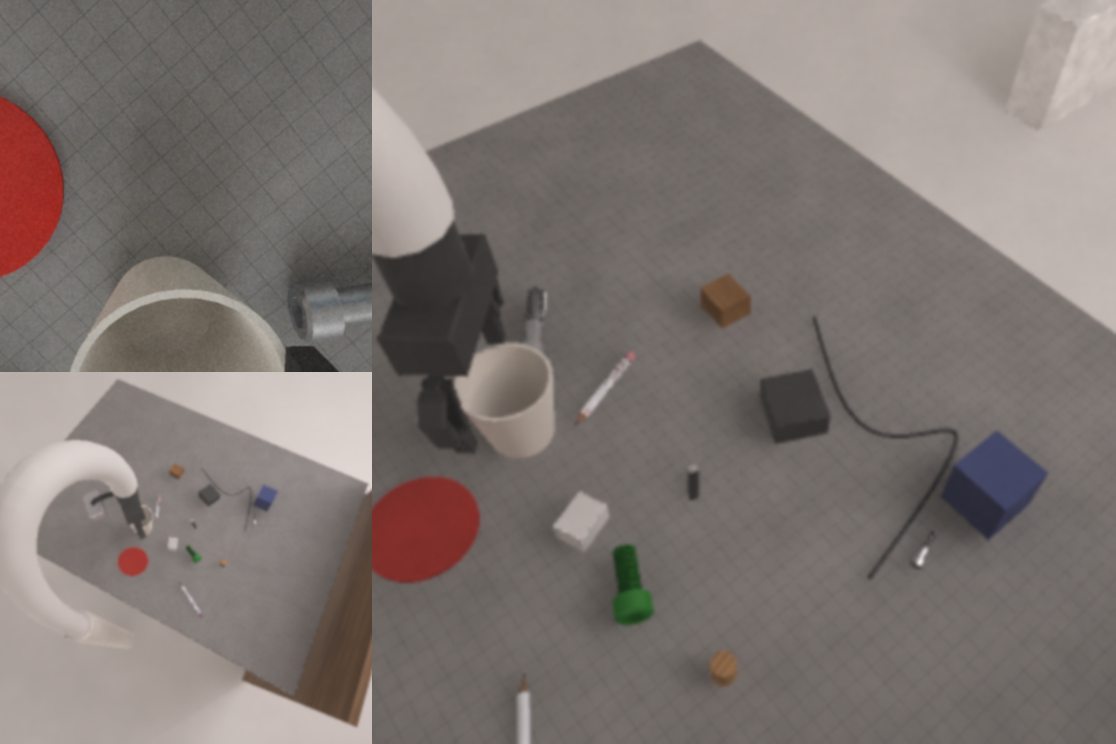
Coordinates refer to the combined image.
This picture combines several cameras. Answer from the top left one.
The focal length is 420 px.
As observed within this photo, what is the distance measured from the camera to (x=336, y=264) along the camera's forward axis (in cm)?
23.7

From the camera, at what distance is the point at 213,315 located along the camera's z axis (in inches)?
8.90

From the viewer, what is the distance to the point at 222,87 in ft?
0.708

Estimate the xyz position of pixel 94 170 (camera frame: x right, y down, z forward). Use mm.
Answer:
(-47, -8, 213)

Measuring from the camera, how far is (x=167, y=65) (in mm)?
211

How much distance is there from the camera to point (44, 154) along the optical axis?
205 millimetres

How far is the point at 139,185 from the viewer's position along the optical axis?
0.217 meters

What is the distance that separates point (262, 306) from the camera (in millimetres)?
235

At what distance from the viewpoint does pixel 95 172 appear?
8.40 inches

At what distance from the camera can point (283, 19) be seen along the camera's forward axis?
0.707 ft
